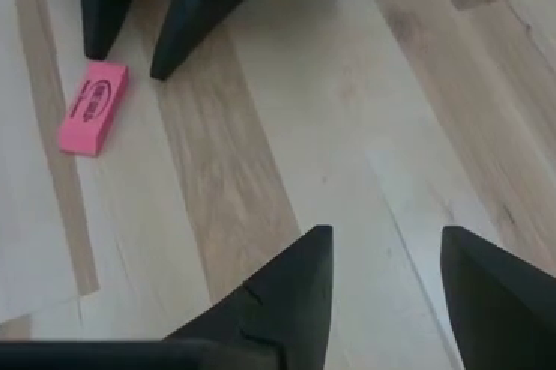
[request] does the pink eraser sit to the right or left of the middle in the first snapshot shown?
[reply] left
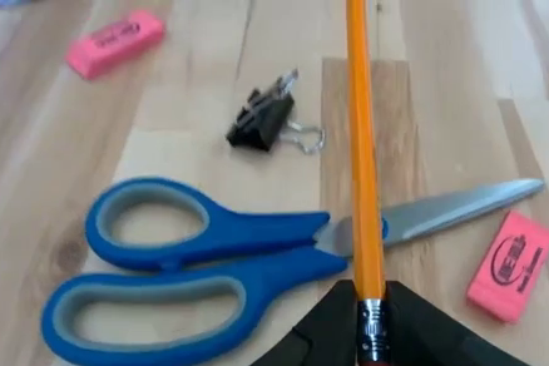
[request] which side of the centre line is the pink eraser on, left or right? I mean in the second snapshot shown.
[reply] right
